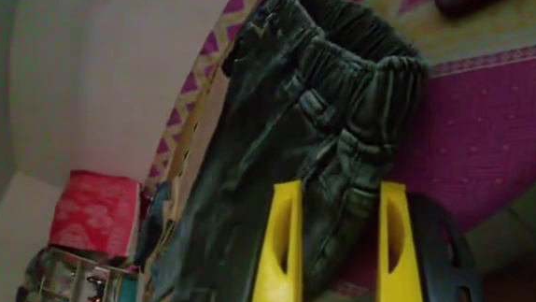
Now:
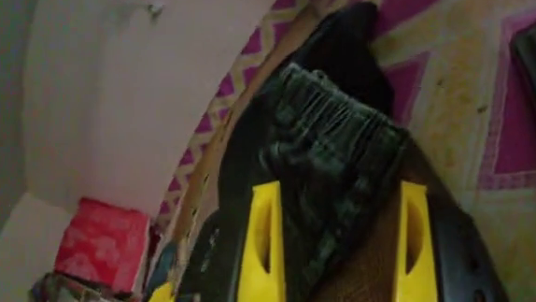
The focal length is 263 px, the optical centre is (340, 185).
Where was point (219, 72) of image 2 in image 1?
[204, 31]
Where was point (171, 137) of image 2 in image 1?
[157, 101]
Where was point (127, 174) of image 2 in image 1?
[116, 140]
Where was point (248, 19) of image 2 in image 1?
out of view
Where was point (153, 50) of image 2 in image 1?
[136, 15]
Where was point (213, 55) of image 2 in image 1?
[196, 16]
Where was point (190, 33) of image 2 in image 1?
out of view
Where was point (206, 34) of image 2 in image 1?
out of view
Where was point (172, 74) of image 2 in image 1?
[156, 37]
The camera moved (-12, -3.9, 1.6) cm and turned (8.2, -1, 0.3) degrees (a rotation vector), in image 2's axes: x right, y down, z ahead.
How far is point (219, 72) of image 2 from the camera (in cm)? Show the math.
Same point in image 1: (204, 31)
Lens distortion: too large to triangulate
Estimated depth ≈ 248.1 cm
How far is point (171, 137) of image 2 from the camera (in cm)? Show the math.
Same point in image 1: (157, 101)
Lens distortion: too large to triangulate
Estimated depth ≈ 284.9 cm
